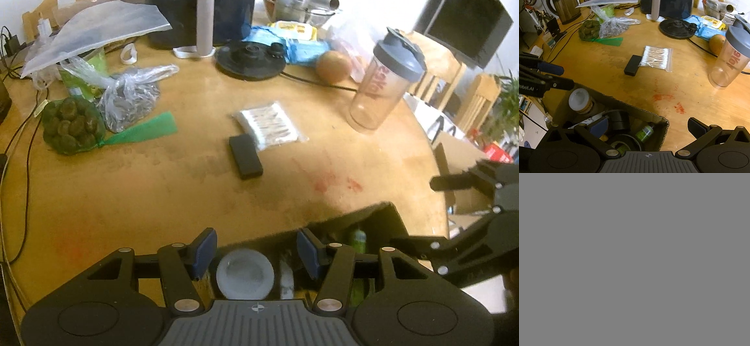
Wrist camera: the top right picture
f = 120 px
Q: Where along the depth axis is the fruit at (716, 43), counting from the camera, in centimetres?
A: 34 centimetres
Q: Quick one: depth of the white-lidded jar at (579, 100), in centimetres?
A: 23 centimetres
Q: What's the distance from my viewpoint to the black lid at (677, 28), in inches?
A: 17 inches
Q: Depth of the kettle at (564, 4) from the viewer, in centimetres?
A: 49 centimetres
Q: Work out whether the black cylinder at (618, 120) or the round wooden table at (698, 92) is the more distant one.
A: the round wooden table
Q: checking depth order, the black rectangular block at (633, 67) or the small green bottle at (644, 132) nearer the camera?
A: the small green bottle
